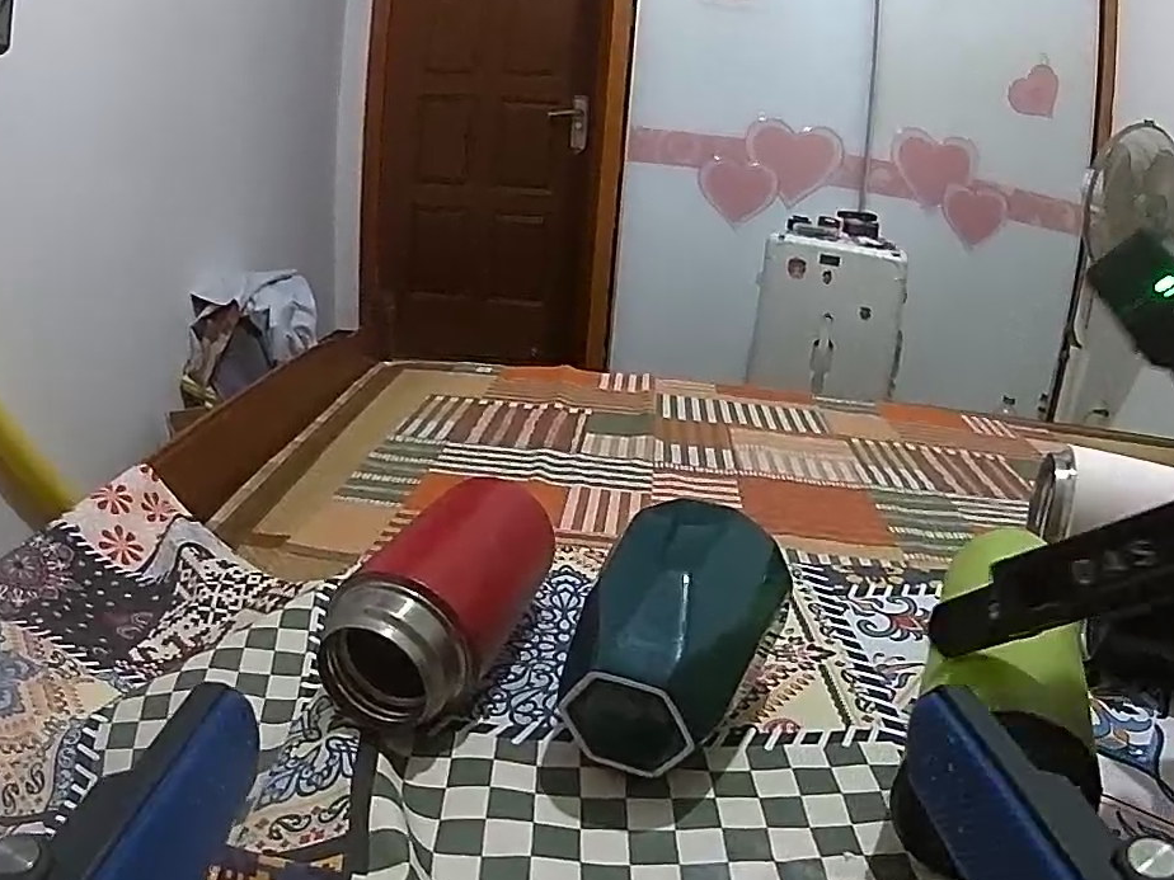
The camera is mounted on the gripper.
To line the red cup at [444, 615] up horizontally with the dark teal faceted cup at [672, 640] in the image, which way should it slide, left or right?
Right

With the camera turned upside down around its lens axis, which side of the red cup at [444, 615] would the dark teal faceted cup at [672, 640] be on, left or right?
Left

